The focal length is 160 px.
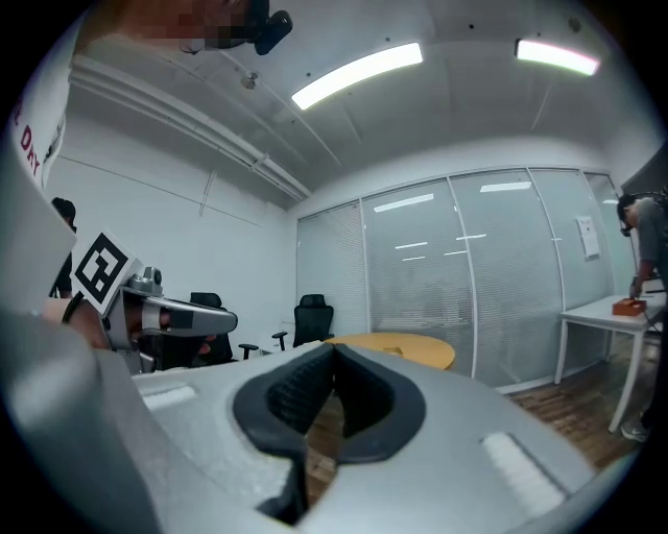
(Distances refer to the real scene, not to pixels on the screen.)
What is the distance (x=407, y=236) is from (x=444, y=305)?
0.832 metres

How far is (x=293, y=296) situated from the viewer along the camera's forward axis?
2315 millimetres

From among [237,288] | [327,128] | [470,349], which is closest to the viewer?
[470,349]

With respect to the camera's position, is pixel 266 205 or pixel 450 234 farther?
pixel 266 205

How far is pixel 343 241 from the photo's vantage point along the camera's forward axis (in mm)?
2067

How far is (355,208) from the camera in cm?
206.2

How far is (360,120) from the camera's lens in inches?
76.41

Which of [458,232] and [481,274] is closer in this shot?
[481,274]

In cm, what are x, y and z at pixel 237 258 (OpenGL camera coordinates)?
(-127.9, 9.1, -186.3)

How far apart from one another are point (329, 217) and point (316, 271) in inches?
32.01

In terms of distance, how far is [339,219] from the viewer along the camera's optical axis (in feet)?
7.065

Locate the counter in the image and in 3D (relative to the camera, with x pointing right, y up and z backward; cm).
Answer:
(412, 347), at (56.4, -60.4, -100.5)

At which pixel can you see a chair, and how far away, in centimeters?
[312,314], 195.3 centimeters

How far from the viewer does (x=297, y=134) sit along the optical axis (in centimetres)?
214.3

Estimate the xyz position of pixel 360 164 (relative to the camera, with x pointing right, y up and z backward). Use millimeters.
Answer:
(380, 1526, -2128)

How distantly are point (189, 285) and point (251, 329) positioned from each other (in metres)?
0.946

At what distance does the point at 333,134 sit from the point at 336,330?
3010mm

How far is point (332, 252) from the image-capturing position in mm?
2126

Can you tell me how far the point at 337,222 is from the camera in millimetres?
2161
